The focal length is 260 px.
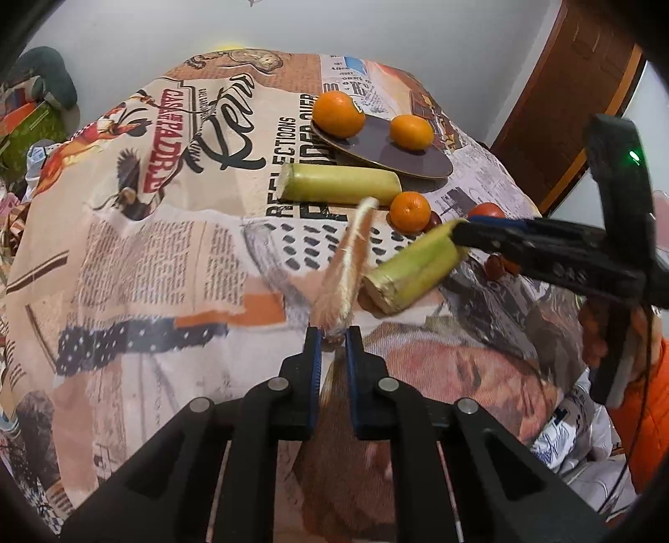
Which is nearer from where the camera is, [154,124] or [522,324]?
[522,324]

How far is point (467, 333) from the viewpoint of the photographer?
0.168m

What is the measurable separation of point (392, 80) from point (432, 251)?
1.745ft

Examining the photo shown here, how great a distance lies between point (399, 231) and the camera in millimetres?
226

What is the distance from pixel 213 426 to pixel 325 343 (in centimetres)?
8.8

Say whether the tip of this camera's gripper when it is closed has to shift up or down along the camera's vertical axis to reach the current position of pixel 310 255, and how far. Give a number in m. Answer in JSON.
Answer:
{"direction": "up", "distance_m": 0.045}

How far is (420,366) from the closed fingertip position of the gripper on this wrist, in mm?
56

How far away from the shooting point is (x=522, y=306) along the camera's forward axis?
0.209 metres

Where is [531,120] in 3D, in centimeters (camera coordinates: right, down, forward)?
(155.8, -118.8, 133.2)

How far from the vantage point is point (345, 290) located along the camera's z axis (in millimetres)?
132

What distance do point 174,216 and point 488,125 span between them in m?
2.452

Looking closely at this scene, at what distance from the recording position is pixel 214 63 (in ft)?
1.122

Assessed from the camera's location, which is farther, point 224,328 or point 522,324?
point 522,324

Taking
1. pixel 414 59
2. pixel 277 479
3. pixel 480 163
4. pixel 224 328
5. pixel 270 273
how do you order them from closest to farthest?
pixel 277 479 < pixel 224 328 < pixel 270 273 < pixel 480 163 < pixel 414 59

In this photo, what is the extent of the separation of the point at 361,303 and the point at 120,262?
0.189 metres

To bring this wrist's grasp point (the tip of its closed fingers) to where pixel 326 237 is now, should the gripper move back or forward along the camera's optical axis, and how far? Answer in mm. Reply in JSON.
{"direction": "forward", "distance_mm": 73}

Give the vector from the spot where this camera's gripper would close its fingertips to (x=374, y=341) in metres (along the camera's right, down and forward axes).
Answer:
(0.024, 0.009, 0.018)

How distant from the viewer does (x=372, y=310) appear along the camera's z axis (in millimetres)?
166

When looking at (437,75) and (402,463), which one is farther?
(437,75)

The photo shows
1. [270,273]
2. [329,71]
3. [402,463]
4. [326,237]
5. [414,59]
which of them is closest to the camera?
[402,463]

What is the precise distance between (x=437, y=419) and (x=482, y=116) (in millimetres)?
2355

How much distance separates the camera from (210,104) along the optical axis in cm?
29.1

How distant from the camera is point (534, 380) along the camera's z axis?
0.137 m

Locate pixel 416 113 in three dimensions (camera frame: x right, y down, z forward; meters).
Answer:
(0.162, -0.312, 0.430)

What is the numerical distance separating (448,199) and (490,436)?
276 millimetres

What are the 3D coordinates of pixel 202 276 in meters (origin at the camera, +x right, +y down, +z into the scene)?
(-0.087, 0.005, 0.153)

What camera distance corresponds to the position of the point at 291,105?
1.144 feet
